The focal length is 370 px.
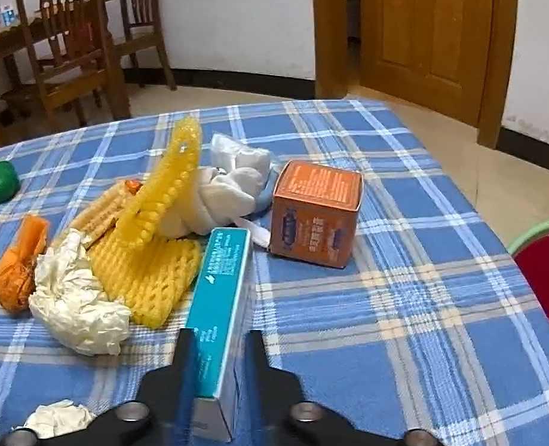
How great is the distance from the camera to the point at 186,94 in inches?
86.25

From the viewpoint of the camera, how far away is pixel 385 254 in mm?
231

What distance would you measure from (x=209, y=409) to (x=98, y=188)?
255mm

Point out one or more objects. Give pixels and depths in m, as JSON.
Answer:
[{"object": "teal-edged box", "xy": [223, 308], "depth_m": 0.142}, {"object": "table", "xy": [411, 326], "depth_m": 0.185}]

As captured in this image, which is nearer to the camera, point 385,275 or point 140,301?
point 140,301

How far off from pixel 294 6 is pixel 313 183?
1.827m

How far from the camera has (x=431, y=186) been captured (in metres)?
0.292

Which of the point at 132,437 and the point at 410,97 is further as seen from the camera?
the point at 410,97

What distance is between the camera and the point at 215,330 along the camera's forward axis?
0.437 ft

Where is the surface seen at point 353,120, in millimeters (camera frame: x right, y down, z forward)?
(91, -115, 400)

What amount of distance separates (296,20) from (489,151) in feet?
3.800

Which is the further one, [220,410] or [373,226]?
[373,226]

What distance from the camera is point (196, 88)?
2260 millimetres

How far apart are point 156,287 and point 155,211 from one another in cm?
4.3

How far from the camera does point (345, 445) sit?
0.066m

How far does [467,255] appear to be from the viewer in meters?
0.227

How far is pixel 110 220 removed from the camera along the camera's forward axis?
9.14 inches

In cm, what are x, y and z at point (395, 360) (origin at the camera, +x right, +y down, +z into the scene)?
(6.3, 6.8, 17.0)
